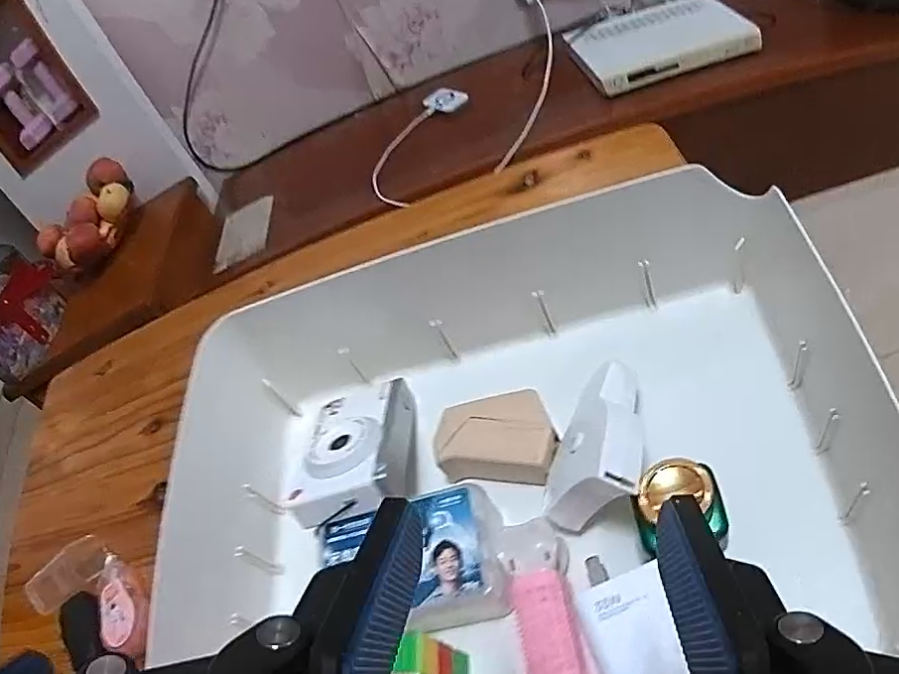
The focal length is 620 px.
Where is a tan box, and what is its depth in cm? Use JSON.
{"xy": [491, 436], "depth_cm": 29.4}
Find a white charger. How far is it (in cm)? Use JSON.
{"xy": [636, 634], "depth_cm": 21.9}
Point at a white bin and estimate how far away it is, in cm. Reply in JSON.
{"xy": [878, 447], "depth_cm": 20.4}
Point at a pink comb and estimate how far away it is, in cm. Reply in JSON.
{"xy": [556, 664], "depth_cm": 22.3}
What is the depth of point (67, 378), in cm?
49.3
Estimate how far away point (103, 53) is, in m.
0.858
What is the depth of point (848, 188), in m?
1.200
